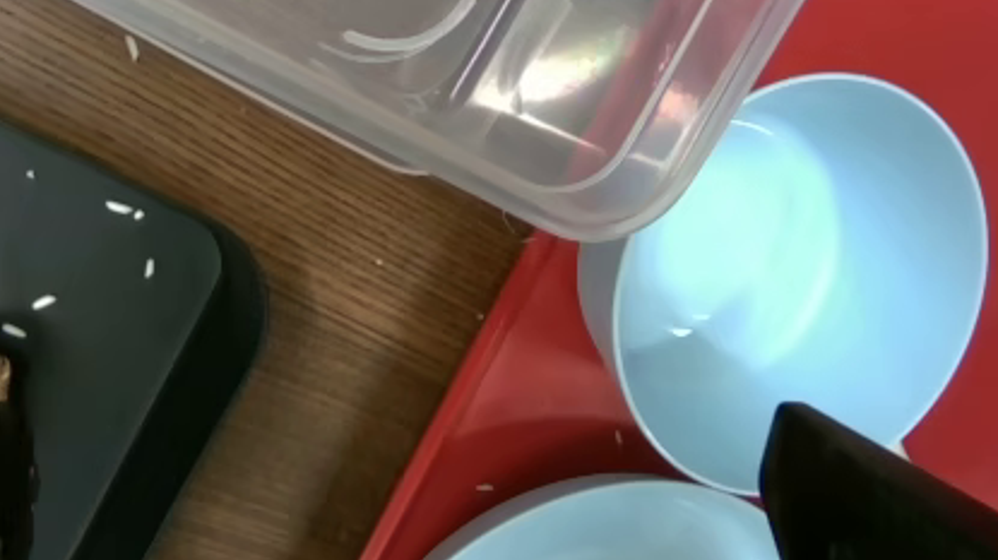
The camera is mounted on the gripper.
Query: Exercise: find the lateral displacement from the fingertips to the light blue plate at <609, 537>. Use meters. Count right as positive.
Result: 0.07
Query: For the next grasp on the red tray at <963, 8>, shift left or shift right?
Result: right
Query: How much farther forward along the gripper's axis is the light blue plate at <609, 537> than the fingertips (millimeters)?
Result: 108
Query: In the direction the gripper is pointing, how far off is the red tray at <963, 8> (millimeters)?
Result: 193
